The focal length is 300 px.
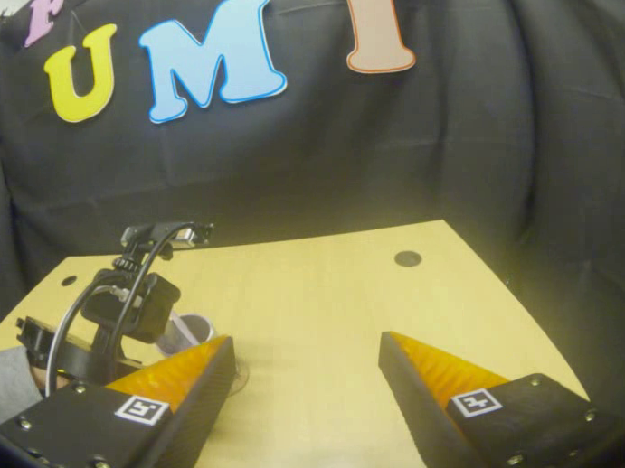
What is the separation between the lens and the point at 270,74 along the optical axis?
0.52 metres

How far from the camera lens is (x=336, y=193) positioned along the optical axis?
66.1 centimetres

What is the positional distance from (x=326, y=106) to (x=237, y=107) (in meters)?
0.20

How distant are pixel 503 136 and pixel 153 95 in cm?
84.9

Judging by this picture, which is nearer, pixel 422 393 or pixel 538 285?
pixel 422 393

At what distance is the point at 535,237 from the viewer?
1.865 ft

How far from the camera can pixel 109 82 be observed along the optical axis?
0.53 m

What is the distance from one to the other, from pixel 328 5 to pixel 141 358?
2.809 feet

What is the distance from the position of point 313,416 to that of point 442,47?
0.79 metres

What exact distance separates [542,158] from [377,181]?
0.42 meters

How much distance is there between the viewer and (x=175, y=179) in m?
0.66

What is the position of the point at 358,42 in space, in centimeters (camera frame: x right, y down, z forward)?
(10.0, -44.5, 47.2)

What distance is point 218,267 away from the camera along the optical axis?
0.64m

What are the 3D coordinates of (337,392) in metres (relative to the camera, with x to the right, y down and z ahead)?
(0.034, 0.234, 0.324)

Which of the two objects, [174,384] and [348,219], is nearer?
[174,384]

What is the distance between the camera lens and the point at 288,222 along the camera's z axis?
70.4 cm

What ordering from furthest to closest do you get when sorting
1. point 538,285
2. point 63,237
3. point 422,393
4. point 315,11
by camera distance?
1. point 63,237
2. point 538,285
3. point 315,11
4. point 422,393

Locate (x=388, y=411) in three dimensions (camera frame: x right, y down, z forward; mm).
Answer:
(93, 247, 283)

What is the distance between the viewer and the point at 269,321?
0.47 m

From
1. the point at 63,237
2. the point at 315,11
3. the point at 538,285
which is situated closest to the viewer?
the point at 315,11

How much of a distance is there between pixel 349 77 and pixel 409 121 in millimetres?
168

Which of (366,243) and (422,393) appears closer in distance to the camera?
(422,393)

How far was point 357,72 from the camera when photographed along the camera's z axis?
510mm
